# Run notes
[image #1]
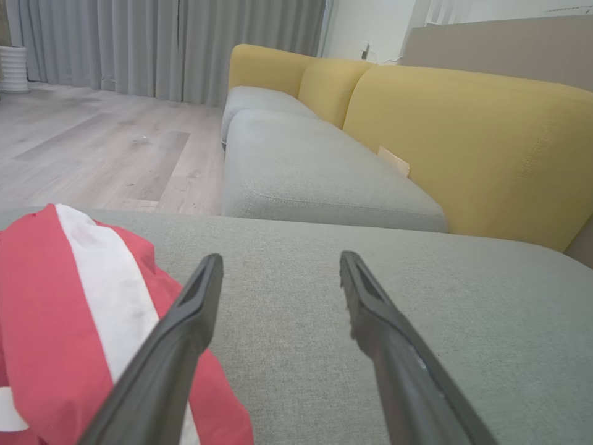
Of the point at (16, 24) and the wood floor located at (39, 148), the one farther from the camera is the point at (16, 24).
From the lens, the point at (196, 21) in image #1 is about 10.2 feet away.
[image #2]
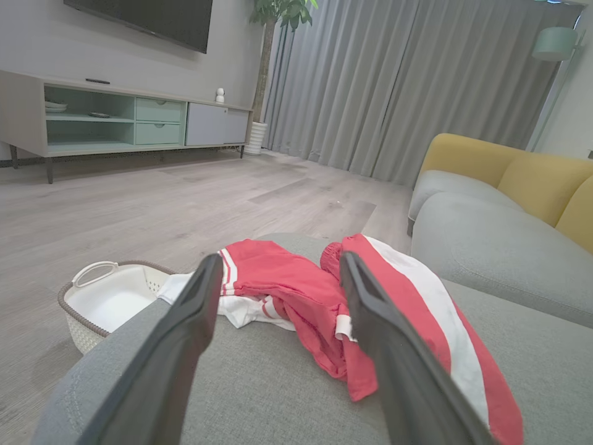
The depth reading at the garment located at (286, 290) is 1.0 feet.
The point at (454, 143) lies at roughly 9.1 feet from the camera.
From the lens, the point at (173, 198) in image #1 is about 4.2 feet away.
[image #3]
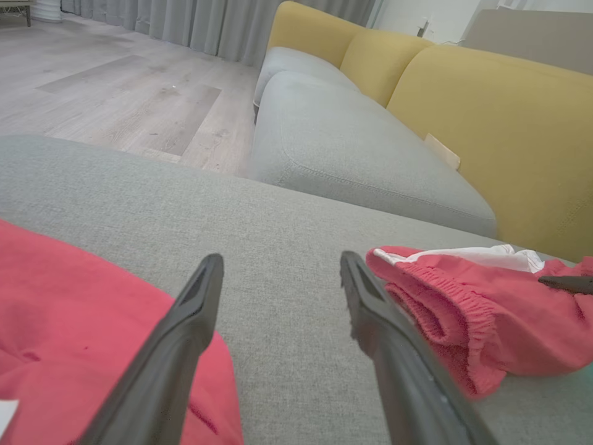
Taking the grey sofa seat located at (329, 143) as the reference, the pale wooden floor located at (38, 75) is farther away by 2.4 feet.
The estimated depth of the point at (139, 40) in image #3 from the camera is 9.0 feet.
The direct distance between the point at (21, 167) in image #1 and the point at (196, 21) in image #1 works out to 8.6 feet.
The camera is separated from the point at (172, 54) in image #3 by 8.8 feet.
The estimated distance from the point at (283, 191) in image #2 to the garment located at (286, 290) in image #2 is 6.7 feet.
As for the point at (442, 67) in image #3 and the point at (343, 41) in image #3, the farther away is the point at (343, 41) in image #3.
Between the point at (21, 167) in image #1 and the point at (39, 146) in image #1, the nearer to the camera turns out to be the point at (21, 167) in image #1.
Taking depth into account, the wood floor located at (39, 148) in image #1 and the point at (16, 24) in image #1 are 8.0 feet apart.
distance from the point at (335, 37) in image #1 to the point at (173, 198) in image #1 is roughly 8.2 feet
